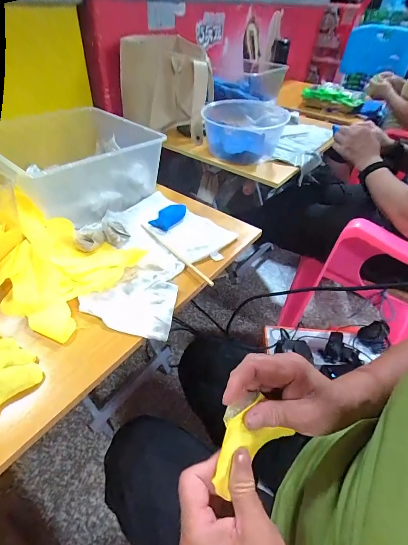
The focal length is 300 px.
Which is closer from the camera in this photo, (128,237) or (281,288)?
(128,237)

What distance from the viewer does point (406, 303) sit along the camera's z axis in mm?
780

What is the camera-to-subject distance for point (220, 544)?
0.198 m

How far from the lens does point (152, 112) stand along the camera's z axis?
905mm

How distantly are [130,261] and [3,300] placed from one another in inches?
8.05

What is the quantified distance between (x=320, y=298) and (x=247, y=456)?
1029 millimetres

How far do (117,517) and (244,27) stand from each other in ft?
5.627

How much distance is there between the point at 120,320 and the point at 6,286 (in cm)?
19.3

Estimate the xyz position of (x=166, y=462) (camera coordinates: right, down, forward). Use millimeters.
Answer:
(-101, 505, 790)

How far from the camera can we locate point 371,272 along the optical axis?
0.771 m

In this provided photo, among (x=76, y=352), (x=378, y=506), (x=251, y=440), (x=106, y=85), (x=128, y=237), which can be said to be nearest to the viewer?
(x=378, y=506)

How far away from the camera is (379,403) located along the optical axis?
0.942ft

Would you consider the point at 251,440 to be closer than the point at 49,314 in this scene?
Yes

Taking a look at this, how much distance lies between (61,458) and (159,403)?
0.887ft

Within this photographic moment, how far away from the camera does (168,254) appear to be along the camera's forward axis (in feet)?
1.819

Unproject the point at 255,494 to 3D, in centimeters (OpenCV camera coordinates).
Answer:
(3.9, 16.7, 22.5)

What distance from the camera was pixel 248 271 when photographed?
123.7 centimetres

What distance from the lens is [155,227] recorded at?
0.616 m

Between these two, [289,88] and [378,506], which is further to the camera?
[289,88]

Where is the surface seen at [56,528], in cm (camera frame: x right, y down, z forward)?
(-32.2, 55.8, 64.4)

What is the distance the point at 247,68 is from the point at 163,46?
0.677 m

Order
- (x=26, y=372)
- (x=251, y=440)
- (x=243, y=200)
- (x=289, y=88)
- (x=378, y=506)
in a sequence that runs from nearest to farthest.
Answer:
1. (x=378, y=506)
2. (x=251, y=440)
3. (x=26, y=372)
4. (x=243, y=200)
5. (x=289, y=88)

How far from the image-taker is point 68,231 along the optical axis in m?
0.559
